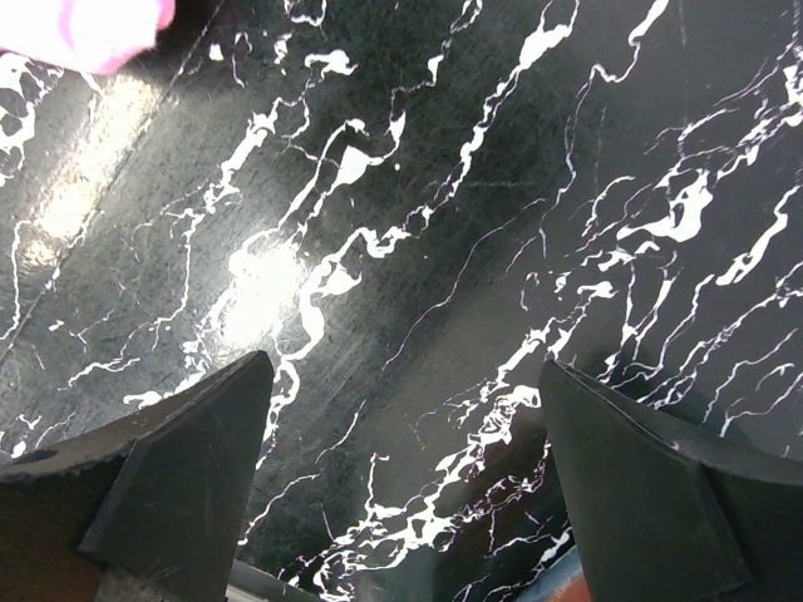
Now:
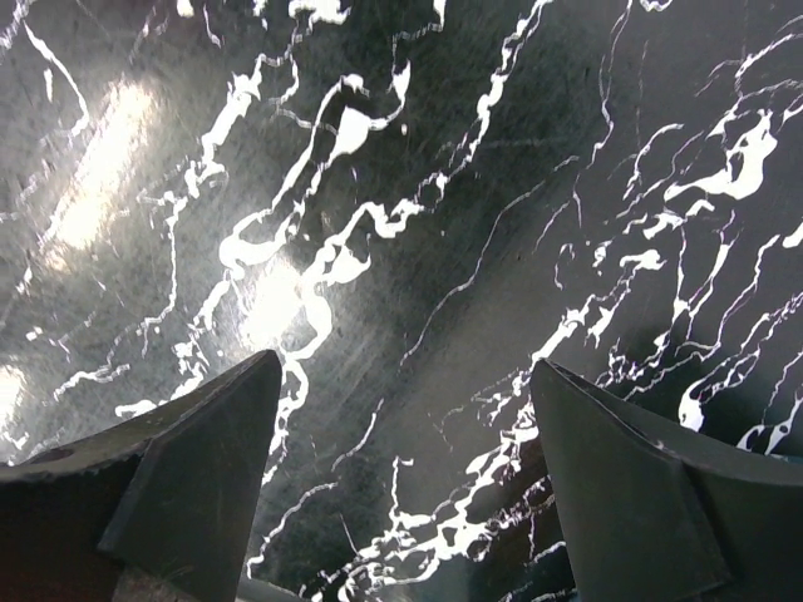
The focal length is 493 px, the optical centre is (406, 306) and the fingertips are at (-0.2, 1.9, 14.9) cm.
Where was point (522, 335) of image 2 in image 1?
[491, 349]
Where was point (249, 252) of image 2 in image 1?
[255, 264]
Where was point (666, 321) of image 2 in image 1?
[616, 343]
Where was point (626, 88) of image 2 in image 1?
[587, 144]
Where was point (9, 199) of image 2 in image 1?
[48, 207]
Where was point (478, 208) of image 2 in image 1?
[457, 237]
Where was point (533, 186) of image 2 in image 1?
[506, 221]
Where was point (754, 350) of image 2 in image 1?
[691, 373]
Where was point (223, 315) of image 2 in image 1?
[228, 318]
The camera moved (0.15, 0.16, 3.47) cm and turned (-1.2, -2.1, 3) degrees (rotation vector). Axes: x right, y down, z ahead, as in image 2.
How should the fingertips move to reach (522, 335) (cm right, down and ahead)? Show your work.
Same point in image 1: (491, 349)
Lens distortion: small
Without the rotation = (491, 349) rotated by (1.2, 2.1, -3) degrees = (511, 334)
Shift in x = 511 − 522 = -11 px
Pixels from centre = 511 − 406 = 105 px
Depth = (focal length × move right − pixels from centre × move ahead) ÷ shift = (493 × 0.15 − 105 × 3.47) ÷ (-11) = (73.95 − 364.35) ÷ (-11) = -290.4 ÷ (-11) = 26.4 cm
Right of the camera = (x − centre x) × depth ÷ focal length = (522 − 406) × 26.4 ÷ 493 = 6.2 cm
Down from the camera = (y − centre y) × depth ÷ focal length = (335 − 306) × 26.4 ÷ 493 = 1.6 cm
Offset = (right, down, depth) − fingertips = (6.2, 1.6, 26.4) − (-0.2, 1.9, 14.9) = (6.4, -0.3, 11.5) cm
Between the fingers? no
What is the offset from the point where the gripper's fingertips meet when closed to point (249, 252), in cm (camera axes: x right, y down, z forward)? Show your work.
Same point in image 1: (255, 264)
Lens distortion: small
Without the rotation = (255, 264) rotated by (1.2, 2.1, -3) degrees = (272, 262)
Shift in x = 272 − 249 = 23 px
Pixels from centre = 272 − 406 = -134 px
Depth = (focal length × move right − pixels from centre × move ahead) ÷ shift = (493 × 0.15 − (-134) × 3.47) ÷ 23 = (73.95 − (-464.98)) ÷ 23 = 538.93 ÷ 23 = 23.4 cm
Right of the camera = (x − centre x) × depth ÷ focal length = (249 − 406) × 23.4 ÷ 493 = -7.5 cm
Down from the camera = (y − centre y) × depth ÷ focal length = (252 − 306) × 23.4 ÷ 493 = -2.6 cm
Offset = (right, down, depth) − fingertips = (-7.5, -2.6, 23.4) − (-0.2, 1.9, 14.9) = (-7.3, -4.5, 8.5) cm
Between the fingers? no
